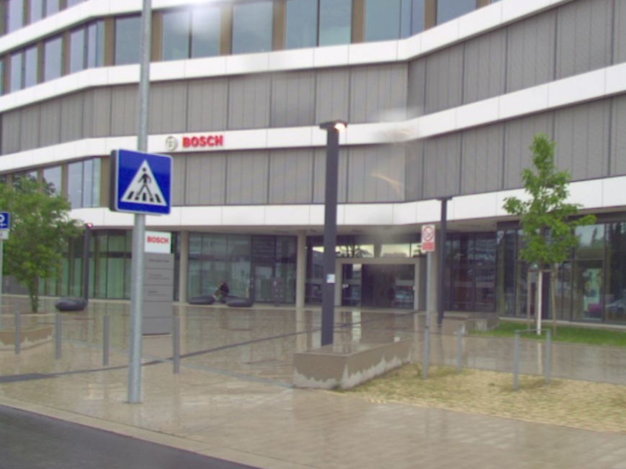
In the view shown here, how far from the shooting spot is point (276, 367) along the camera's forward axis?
1277 centimetres

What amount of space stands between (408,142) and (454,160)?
3.68 m

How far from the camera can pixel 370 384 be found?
10.4 metres

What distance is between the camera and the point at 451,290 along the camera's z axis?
41.2 m

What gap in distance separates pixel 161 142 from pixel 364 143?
41.4 ft

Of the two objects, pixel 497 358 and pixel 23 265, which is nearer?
pixel 497 358

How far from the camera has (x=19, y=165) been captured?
166 ft

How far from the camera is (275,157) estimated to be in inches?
1603

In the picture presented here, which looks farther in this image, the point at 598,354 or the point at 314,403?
the point at 314,403

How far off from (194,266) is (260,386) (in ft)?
123

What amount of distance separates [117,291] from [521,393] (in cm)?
4020

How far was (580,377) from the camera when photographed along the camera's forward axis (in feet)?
36.6

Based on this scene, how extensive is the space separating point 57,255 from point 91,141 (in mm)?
14011

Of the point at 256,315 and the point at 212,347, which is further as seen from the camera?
the point at 256,315

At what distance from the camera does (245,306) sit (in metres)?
41.2

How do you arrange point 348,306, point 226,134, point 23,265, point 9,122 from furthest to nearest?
point 9,122
point 348,306
point 226,134
point 23,265

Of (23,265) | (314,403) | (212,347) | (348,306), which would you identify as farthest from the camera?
(348,306)

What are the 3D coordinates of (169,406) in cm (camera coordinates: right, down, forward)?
(-412, 483, 2065)

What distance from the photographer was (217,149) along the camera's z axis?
137 feet

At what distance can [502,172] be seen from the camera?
105 ft

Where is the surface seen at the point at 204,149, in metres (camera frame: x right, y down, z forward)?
(-6.21, -4.71, 41.98)

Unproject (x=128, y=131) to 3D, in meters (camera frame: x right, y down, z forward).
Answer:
(-11.14, -6.02, 44.42)

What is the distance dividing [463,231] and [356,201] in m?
6.29
